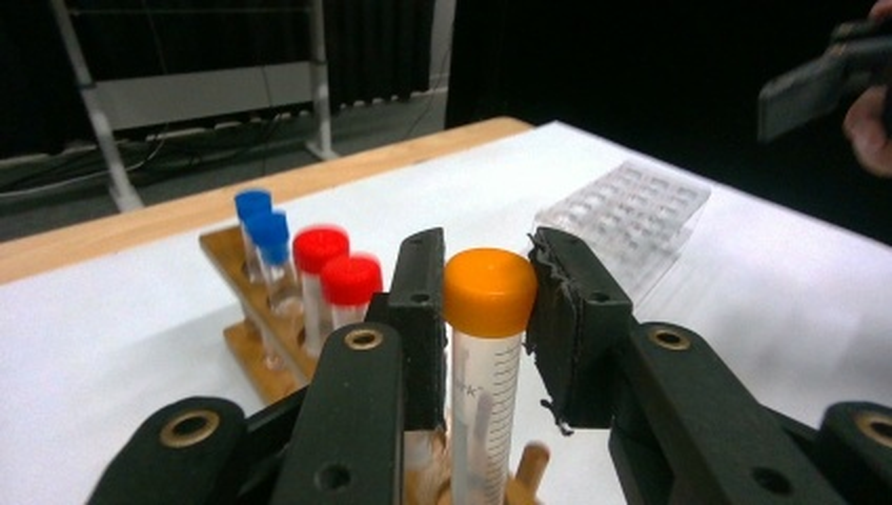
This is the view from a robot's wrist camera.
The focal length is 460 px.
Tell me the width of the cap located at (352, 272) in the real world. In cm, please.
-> 2.0cm
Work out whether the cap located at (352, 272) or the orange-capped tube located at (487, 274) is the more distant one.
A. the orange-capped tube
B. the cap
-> B
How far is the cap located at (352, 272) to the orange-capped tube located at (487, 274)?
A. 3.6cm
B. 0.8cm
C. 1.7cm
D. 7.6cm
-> D
